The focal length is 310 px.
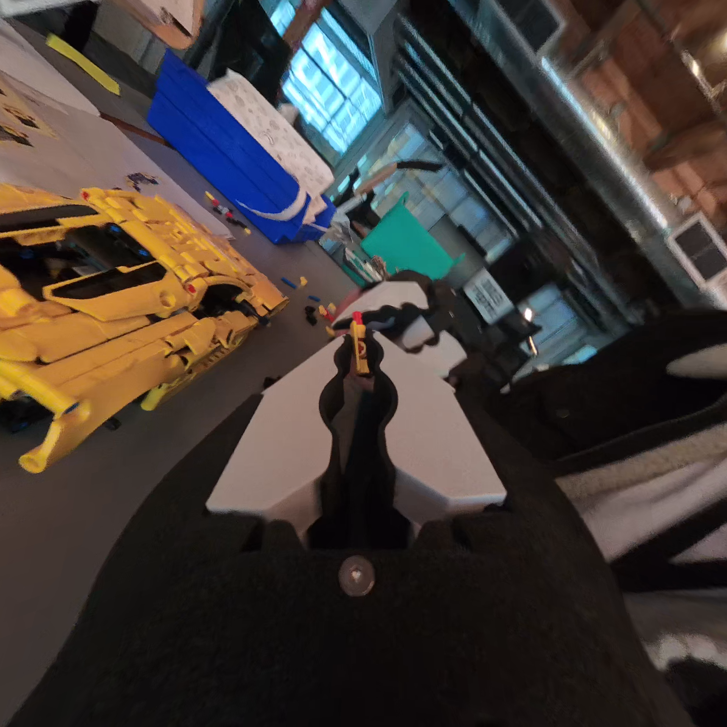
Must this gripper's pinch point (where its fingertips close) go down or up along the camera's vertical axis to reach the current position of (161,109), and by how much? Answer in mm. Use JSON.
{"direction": "up", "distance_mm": 376}

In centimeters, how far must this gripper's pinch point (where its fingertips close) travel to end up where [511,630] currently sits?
12.3

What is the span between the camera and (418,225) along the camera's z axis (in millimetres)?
1371

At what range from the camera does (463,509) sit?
64 millimetres

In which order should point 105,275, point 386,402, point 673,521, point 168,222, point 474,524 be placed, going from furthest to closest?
point 673,521
point 168,222
point 105,275
point 386,402
point 474,524

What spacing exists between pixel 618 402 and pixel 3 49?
0.725m

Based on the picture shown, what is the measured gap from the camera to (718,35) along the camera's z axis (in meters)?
2.281

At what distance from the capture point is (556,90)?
8.966 feet

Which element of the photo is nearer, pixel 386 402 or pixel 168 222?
pixel 386 402

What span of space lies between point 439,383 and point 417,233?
142.7 centimetres

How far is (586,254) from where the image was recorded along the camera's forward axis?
4624mm

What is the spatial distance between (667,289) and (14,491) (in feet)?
19.974

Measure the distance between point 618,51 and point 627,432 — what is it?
14.941 feet

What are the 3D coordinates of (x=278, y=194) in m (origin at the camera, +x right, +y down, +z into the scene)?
(-0.137, -0.271, 0.488)

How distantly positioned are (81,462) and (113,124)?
0.471m

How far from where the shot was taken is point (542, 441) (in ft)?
1.109

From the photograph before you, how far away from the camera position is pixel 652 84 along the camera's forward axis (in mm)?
2892

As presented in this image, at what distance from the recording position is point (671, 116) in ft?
9.729

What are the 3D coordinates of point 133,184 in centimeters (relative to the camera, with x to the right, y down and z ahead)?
(-24.1, -18.9, 32.1)

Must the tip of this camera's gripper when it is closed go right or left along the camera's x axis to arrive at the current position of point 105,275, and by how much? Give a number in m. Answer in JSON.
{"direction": "left", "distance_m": 0.111}

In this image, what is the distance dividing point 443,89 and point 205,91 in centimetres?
583.8

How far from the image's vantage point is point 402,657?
4.1 cm

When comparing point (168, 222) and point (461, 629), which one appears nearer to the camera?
point (461, 629)

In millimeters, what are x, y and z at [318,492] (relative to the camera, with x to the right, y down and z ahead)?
(-10, 29, 69)

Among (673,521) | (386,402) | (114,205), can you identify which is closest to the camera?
(386,402)

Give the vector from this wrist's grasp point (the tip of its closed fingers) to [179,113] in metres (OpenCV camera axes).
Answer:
(-0.281, -0.367, 0.313)

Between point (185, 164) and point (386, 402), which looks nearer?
point (386, 402)
